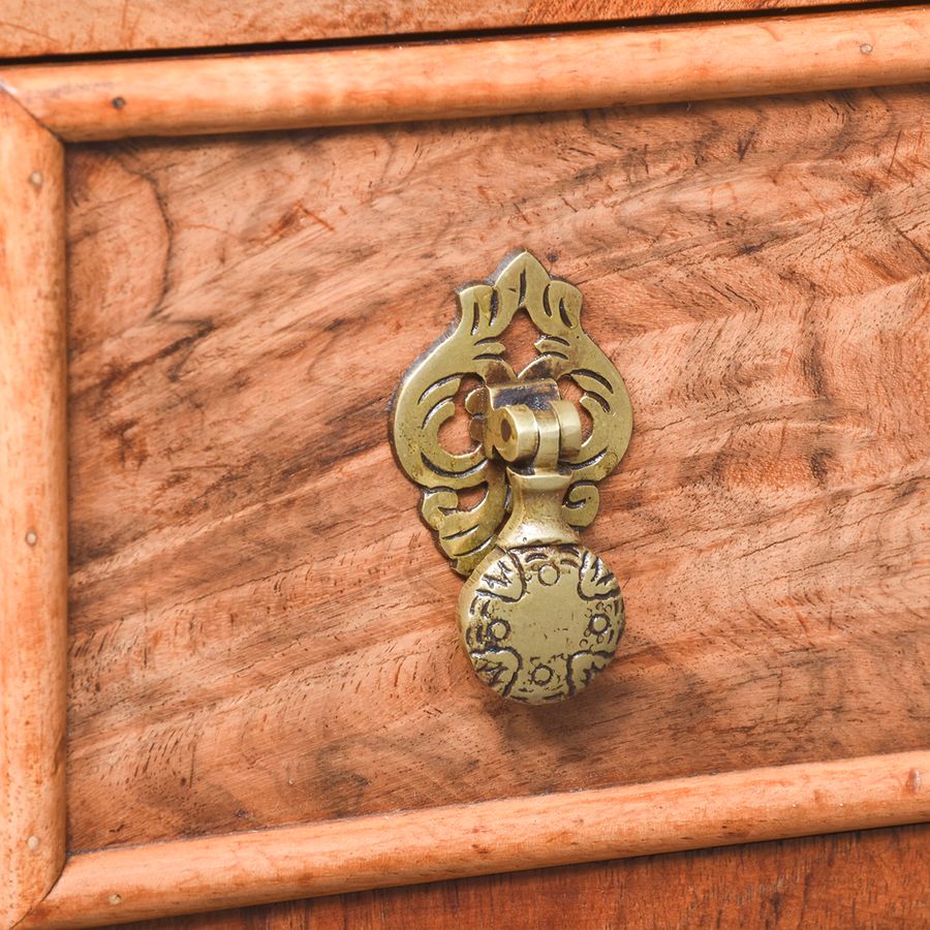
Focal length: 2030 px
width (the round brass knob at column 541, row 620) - 2.9 cm
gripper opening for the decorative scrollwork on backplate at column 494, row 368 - 4.1 cm
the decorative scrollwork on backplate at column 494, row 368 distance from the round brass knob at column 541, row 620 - 4.6 cm
